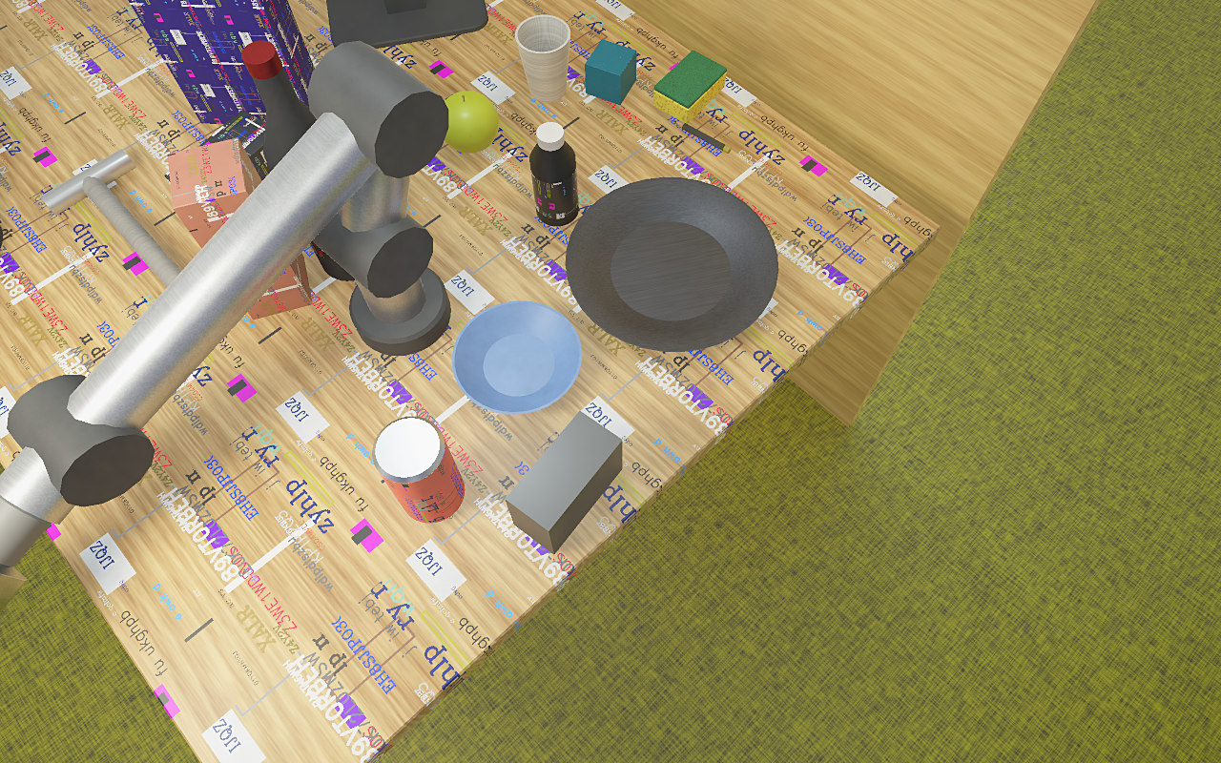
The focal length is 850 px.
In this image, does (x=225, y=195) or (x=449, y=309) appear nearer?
(x=225, y=195)

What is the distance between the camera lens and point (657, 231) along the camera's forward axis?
102.5cm

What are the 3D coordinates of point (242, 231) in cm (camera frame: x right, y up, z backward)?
(-31.4, 12.8, -72.5)

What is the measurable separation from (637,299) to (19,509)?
0.629 m

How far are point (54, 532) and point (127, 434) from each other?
20.6 cm

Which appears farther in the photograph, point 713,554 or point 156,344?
point 713,554

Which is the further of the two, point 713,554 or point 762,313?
point 713,554

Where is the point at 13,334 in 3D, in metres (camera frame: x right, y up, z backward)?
(-0.682, 0.054, -0.969)

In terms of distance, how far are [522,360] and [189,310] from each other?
34.1cm

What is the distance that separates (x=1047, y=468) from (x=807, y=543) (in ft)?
1.595

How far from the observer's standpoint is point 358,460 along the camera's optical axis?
894 mm

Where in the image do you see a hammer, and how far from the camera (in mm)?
(113, 210), 1019 mm

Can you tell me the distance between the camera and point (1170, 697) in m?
1.402

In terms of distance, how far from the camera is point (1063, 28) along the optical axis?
82.6cm

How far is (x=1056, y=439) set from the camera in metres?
1.618

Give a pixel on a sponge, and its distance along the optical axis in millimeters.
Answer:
(689, 86), 1095 millimeters

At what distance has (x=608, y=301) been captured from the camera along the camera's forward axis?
972 mm

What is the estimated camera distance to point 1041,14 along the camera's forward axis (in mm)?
833

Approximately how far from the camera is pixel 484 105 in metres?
1.041
